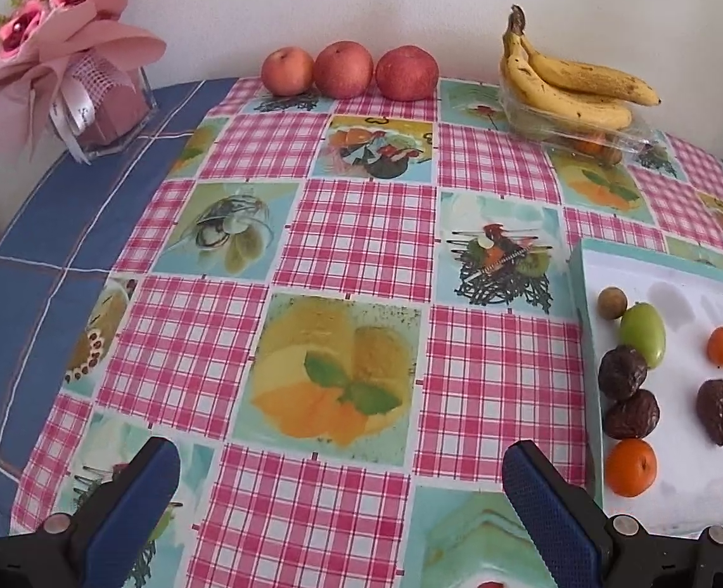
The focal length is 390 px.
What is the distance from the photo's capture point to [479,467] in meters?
0.217

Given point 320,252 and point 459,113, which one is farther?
point 459,113

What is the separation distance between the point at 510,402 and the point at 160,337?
0.262m

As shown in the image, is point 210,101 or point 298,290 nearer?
point 298,290

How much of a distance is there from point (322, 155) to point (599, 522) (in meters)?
0.374

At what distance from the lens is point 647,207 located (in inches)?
12.93

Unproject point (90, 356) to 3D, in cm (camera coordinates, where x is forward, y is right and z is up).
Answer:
(26.5, -22.5, -4.8)

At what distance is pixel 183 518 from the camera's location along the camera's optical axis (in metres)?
0.198

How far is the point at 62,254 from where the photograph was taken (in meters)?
0.333

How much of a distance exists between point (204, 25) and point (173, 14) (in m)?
0.057

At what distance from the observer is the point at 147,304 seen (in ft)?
0.953

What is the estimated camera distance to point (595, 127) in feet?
1.065

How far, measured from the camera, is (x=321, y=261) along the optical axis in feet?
1.007

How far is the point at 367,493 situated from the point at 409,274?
0.161 meters

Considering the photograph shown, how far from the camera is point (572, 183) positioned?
13.55 inches

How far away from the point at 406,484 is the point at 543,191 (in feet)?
0.943

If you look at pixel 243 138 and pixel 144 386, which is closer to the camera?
pixel 144 386

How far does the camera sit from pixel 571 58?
0.402m

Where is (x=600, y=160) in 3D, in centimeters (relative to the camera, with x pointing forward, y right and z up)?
(37.5, 28.0, 16.1)

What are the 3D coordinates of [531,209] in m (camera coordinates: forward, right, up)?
(0.327, 0.156, 0.079)

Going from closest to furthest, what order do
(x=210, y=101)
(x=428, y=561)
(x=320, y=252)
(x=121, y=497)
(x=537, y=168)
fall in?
(x=121, y=497)
(x=428, y=561)
(x=320, y=252)
(x=537, y=168)
(x=210, y=101)

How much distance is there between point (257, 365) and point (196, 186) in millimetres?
218

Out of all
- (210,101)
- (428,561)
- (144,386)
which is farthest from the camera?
(210,101)
